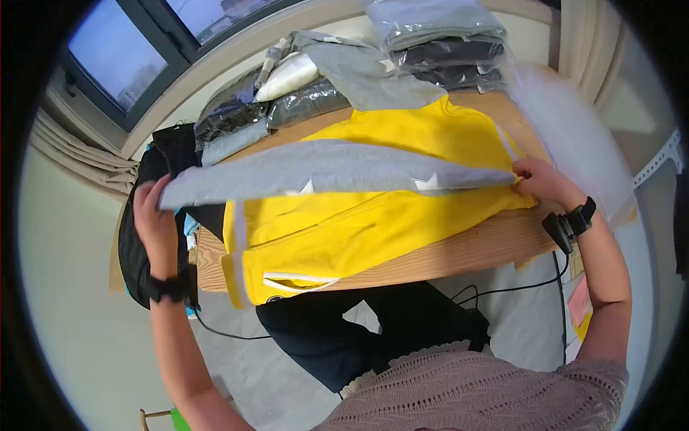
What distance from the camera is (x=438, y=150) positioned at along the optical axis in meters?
0.373

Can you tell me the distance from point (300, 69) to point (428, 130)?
0.289 meters

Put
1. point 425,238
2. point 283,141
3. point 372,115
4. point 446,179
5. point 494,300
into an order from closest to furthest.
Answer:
point 446,179 → point 425,238 → point 372,115 → point 283,141 → point 494,300

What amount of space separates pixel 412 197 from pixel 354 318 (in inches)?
32.29

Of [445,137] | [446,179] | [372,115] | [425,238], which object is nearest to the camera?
[446,179]

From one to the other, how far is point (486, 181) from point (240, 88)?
1.900ft

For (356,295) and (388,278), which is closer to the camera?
(388,278)

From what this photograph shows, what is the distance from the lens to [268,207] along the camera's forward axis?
1.352ft

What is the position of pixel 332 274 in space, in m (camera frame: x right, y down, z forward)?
(-0.036, 0.075, 0.326)

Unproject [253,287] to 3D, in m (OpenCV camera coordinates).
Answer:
(-0.175, 0.109, 0.338)

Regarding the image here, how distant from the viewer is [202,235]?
46.3 cm

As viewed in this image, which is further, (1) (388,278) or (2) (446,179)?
(1) (388,278)

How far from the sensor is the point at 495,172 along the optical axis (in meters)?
0.271

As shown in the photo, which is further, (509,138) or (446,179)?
(509,138)

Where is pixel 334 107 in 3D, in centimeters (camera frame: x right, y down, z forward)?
(-4.9, -26.3, 44.8)

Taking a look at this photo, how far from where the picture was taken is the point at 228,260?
0.364 m

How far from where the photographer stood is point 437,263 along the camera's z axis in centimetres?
31.4

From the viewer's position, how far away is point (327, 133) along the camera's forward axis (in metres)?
0.425

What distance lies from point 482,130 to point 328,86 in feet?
1.087

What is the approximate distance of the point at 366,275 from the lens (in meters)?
0.328

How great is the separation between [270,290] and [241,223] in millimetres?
161

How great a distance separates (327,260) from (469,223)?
0.226 meters

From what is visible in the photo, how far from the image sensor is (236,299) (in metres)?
0.354
